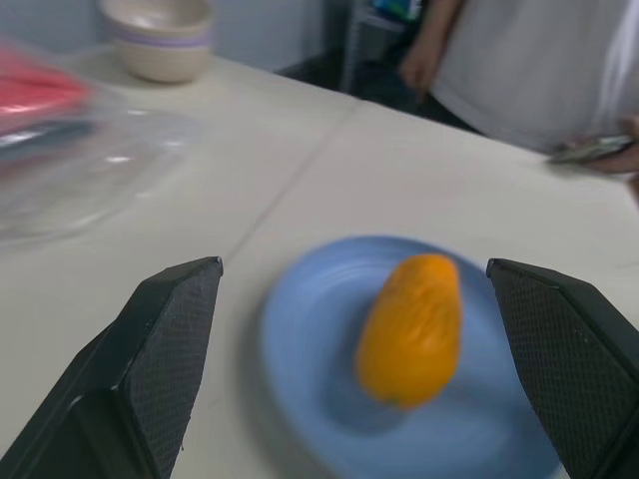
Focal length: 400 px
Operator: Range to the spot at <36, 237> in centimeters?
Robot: 28.7
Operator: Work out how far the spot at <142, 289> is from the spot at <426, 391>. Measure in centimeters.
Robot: 17.2
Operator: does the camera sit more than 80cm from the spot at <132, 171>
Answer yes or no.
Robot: no
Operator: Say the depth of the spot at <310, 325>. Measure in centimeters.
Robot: 25.2
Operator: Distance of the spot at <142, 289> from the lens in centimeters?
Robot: 7.5
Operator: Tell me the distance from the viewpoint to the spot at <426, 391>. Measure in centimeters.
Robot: 20.4
